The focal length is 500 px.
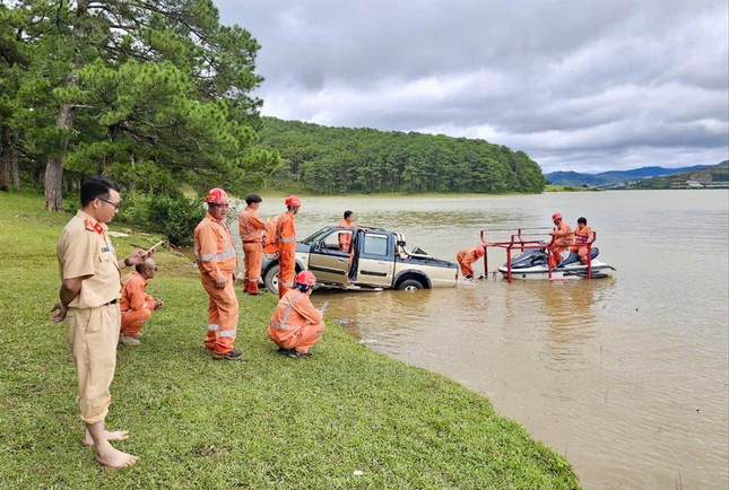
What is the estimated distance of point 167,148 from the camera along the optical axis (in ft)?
61.5

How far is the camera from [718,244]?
24.8 metres

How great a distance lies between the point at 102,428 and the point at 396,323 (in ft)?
23.4

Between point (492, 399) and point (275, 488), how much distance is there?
380 cm

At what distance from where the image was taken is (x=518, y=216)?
157ft

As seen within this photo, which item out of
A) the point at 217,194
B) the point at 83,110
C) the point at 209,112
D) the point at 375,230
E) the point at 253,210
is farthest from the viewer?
the point at 83,110

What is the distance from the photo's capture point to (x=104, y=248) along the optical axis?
11.3 ft

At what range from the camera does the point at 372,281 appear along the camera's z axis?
13000mm

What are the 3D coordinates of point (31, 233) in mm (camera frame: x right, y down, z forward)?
(-9676, -344, 14375)

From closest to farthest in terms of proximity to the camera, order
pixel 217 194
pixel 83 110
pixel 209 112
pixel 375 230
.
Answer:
1. pixel 217 194
2. pixel 375 230
3. pixel 209 112
4. pixel 83 110

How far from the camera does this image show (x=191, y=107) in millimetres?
15688

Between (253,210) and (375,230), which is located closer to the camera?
(253,210)

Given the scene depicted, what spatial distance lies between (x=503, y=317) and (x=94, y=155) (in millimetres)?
15533

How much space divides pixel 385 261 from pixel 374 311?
7.03 ft

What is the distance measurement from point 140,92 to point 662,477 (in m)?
15.4

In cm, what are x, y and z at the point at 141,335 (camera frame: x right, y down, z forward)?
(-294, 120, 654)

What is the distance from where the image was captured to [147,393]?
4.73 meters

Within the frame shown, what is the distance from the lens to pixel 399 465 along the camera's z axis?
3867 millimetres

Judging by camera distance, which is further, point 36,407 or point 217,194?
point 217,194

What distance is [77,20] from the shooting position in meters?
18.2

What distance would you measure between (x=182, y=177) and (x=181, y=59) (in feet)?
16.1

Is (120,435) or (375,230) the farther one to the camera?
(375,230)

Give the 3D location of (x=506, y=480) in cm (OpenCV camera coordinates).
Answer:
(113, 186, 392)
